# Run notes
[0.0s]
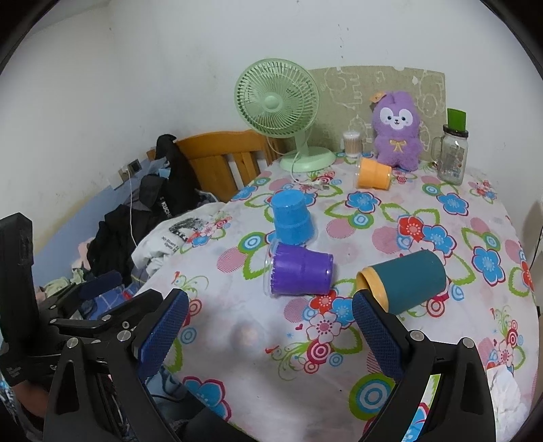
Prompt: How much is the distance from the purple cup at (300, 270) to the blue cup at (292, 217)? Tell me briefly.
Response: Around 0.103 m.

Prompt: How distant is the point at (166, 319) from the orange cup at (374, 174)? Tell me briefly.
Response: Close to 0.440 m.

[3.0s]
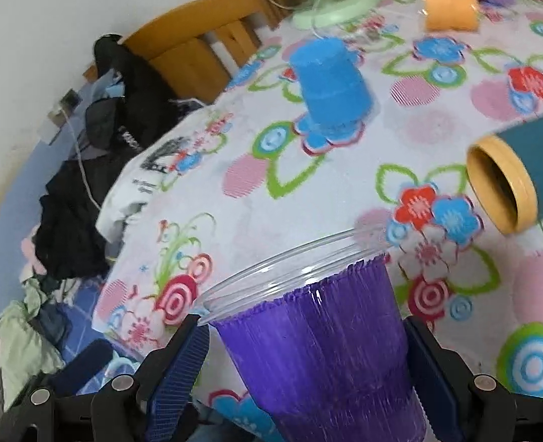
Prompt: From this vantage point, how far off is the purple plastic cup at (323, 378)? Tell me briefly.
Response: Looks like 0.078 m.

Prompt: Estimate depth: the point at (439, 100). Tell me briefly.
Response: I'd estimate 0.255 m.

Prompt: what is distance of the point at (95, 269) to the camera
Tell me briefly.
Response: About 0.906 m.

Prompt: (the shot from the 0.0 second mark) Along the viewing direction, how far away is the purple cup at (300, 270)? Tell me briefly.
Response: Somewhere near 0.239 m.

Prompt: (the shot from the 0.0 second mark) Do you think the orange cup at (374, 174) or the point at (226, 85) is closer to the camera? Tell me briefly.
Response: Should be the orange cup at (374, 174).

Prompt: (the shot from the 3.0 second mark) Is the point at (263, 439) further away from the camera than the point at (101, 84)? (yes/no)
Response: No.

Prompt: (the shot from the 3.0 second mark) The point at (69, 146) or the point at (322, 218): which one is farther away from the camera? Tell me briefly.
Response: The point at (69, 146) is the more distant one.

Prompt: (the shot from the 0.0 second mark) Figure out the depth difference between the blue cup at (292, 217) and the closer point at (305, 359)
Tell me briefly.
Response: The blue cup at (292, 217) is farther by 0.114 m.

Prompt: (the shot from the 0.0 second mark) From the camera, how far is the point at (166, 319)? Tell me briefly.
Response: Roughly 0.082 m.

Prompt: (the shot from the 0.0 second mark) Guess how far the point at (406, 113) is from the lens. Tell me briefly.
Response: The camera is 0.391 m from the point at (406, 113).

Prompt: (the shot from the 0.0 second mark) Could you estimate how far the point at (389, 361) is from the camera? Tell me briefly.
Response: About 0.064 m.

